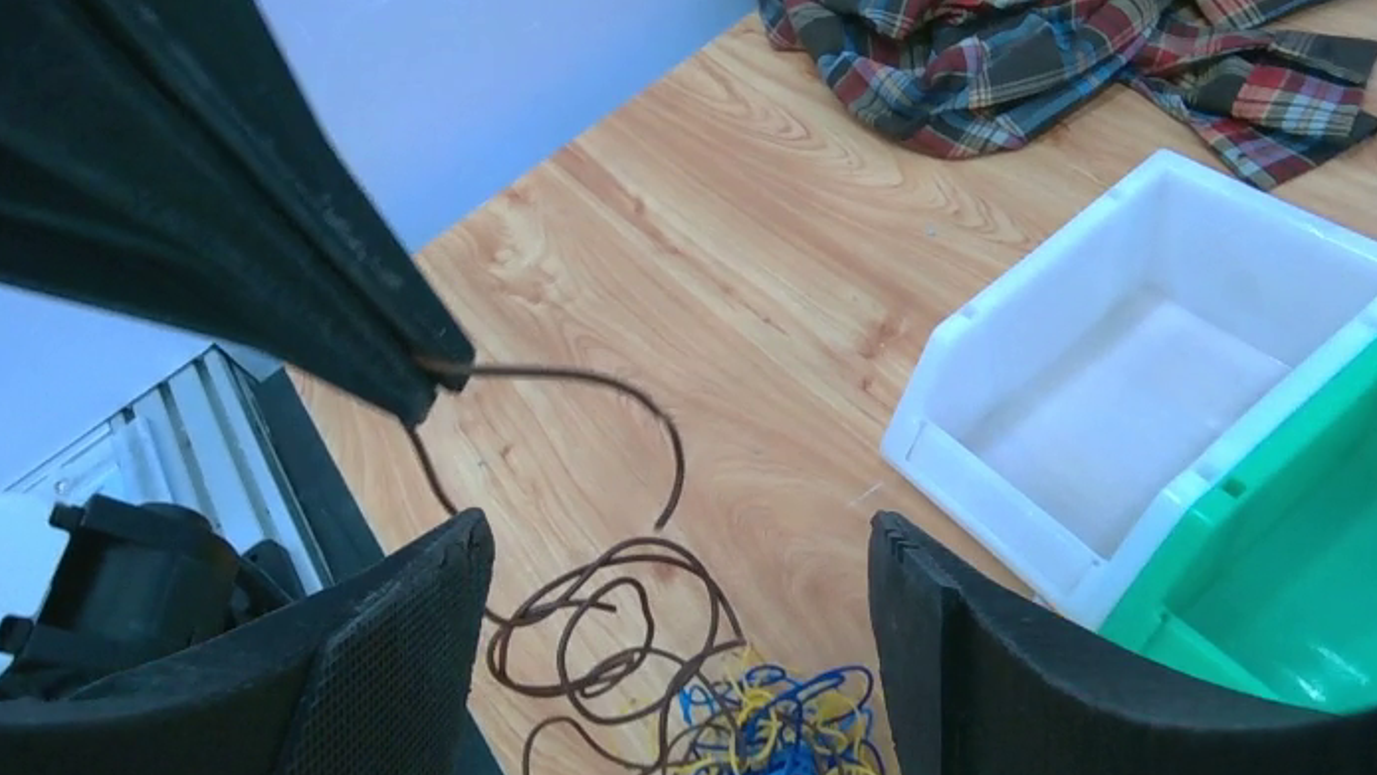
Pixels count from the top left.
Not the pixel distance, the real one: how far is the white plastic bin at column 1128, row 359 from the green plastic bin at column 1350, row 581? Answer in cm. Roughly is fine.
13 cm
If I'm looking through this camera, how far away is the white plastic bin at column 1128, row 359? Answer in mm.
414 mm
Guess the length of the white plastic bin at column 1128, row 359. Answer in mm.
184 mm
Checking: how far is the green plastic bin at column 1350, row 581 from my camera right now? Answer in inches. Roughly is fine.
13 in
